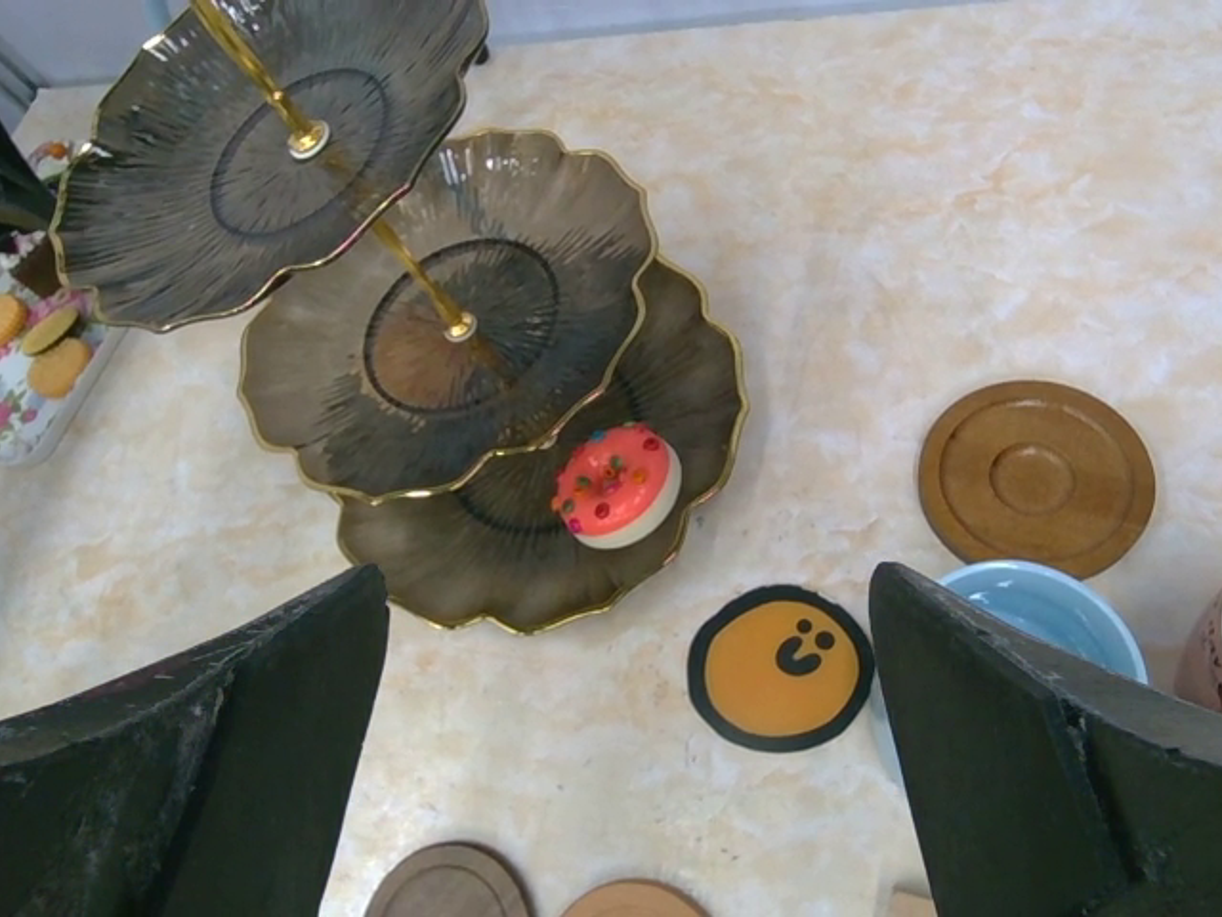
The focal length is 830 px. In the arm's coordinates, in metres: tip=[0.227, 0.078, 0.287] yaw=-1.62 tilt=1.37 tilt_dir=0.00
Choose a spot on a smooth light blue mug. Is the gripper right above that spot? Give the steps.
Smooth light blue mug: at (1039, 600)
Spot straight below the gripper: (773, 781)
Error right in the picture ≈ 0.118 m
Error up in the picture ≈ 0.057 m
Picture right, in the arm's axes = (cos(yaw), sin(yaw)) = (cos(-1.62), sin(-1.62)) = (-0.049, -0.999)
Picture up, in the arm's axes = (-sin(yaw), cos(yaw)) = (0.999, -0.049)
Move = error right × picture right + error up × picture up = 0.118 × (-0.049, -0.999) + 0.057 × (0.999, -0.049) = (0.051, -0.121) m
Target = tip + move = (0.227, 0.078) + (0.051, -0.121) = (0.278, -0.043) m
Distance to move = √(0.051² + (-0.121)²) = 0.131 m
Lined up (within 0.02 m)? 0.131 ≥ 0.02, so no
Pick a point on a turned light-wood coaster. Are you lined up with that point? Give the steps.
Turned light-wood coaster: at (1033, 457)
Spot straight below the gripper: (773, 781)
Error right in the picture ≈ 0.145 m
Error up in the picture ≈ 0.149 m
Picture right, in the arm's axes = (cos(yaw), sin(yaw)) = (cos(-1.62), sin(-1.62)) = (-0.049, -0.999)
Picture up, in the arm's axes = (-sin(yaw), cos(yaw)) = (0.999, -0.049)
Move = error right × picture right + error up × picture up = 0.145 × (-0.049, -0.999) + 0.149 × (0.999, -0.049) = (0.142, -0.152) m
Target = tip + move = (0.227, 0.078) + (0.142, -0.152) = (0.369, -0.074) m
Distance to move = √(0.142² + (-0.152)²) = 0.208 m
Lined up (within 0.02 m)? 0.208 ≥ 0.02, so no
